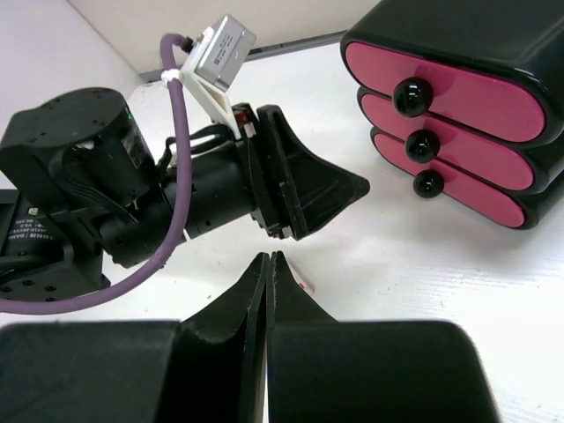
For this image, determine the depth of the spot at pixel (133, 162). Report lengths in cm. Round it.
19 centimetres
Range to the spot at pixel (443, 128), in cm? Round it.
28 centimetres
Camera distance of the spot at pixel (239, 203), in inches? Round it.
10 inches
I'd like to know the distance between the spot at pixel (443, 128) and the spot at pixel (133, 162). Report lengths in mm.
231 millimetres
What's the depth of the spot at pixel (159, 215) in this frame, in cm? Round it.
22 centimetres
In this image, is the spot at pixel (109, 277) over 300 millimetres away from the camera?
Yes
